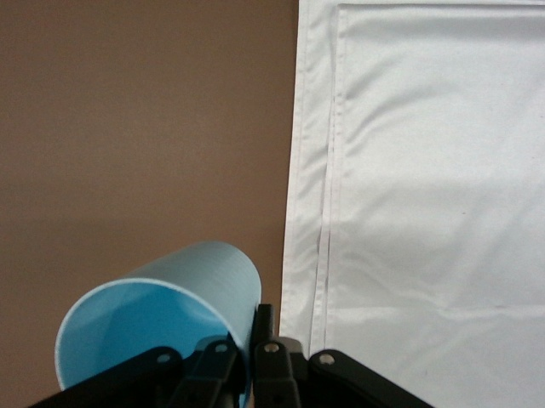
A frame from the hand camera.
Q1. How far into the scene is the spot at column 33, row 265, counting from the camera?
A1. About 41.5 centimeters

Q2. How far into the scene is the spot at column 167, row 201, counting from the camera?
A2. About 40.4 centimeters

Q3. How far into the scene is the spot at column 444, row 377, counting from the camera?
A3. About 42.7 centimeters

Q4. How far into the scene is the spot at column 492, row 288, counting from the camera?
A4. About 41.1 centimeters

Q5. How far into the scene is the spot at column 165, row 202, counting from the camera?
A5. About 40.4 centimeters

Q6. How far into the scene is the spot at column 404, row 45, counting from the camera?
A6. About 37.3 centimeters

